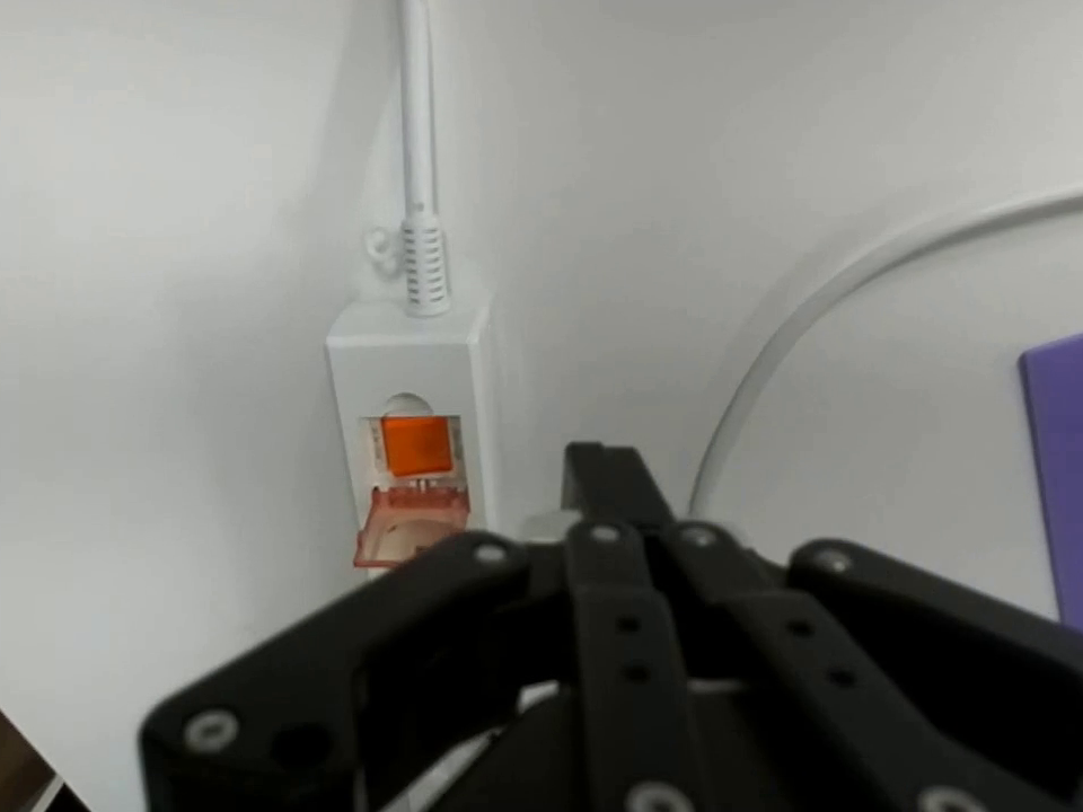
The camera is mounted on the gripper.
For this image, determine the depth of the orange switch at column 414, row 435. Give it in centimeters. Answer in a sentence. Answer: The depth of the orange switch at column 414, row 435 is 25.3cm.
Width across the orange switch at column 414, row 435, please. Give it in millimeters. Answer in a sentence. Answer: The real width of the orange switch at column 414, row 435 is roughly 21mm.
